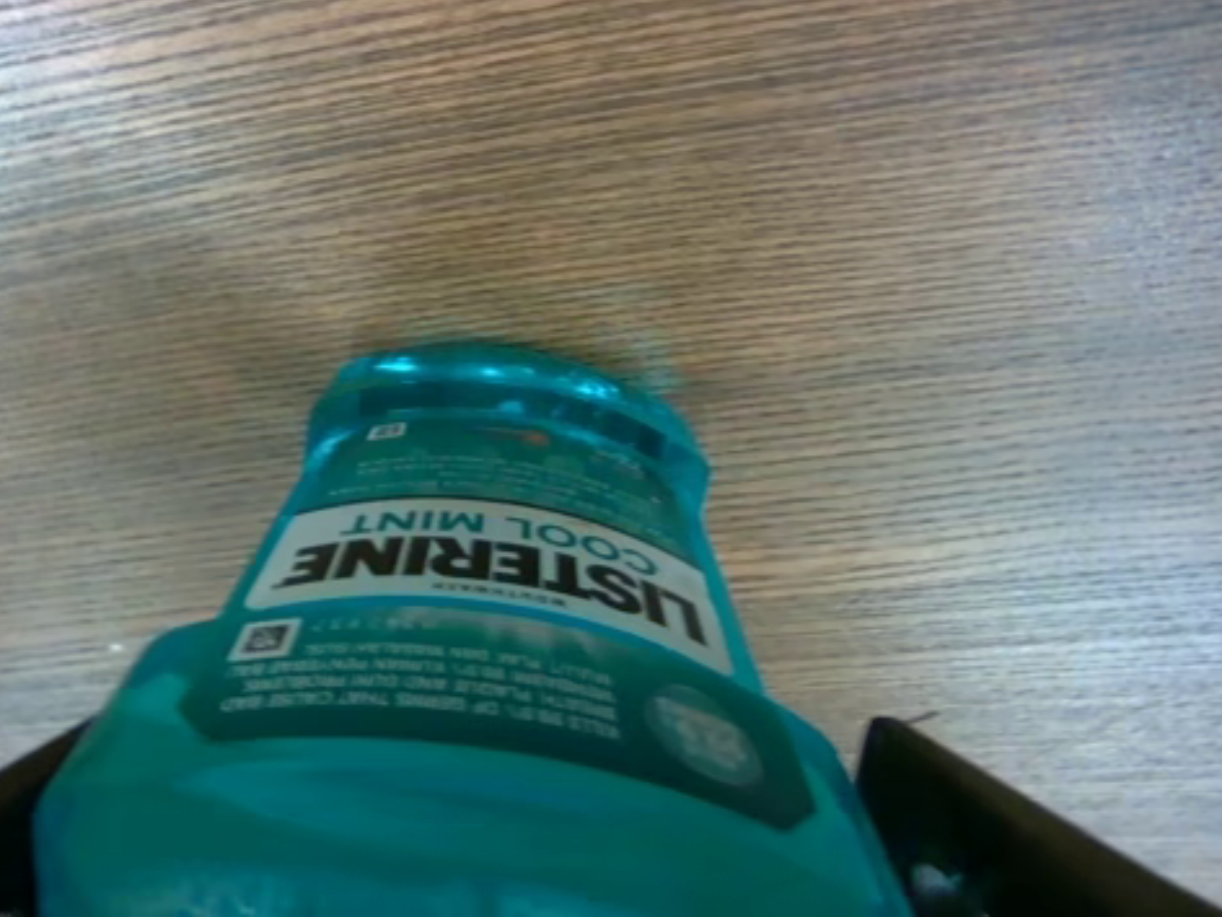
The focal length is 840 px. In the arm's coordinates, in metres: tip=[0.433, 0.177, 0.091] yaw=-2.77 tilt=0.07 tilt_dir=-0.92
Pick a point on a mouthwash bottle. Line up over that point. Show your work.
Mouthwash bottle: pixel (462, 731)
Spot straight below the gripper: (507, 443)
Gap right in the image: about -0.003 m
Gap up in the image: about 0.018 m (as if seen from straight overhead; perspective puts the point's pixel below the landing spot)
Image right, in the arm's axes = (cos(yaw), sin(yaw)) = (cos(-2.77), sin(-2.77)) = (-0.932, -0.363)
Image up, in the arm's axes = (-sin(yaw), cos(yaw)) = (0.363, -0.932)
Move = gap right * image right + gap up * image up = -0.003 * (-0.932, -0.363) + 0.018 * (0.363, -0.932) = (0.009, -0.016) m
Target = tip + move = (0.433, 0.177) + (0.009, -0.016) = (0.442, 0.161) m
Distance to move = sqrt(0.009^2 + (-0.016)^2) = 0.018 m
Lined up before the move (within 0.02 m)? 0.018 < 0.02, so yes
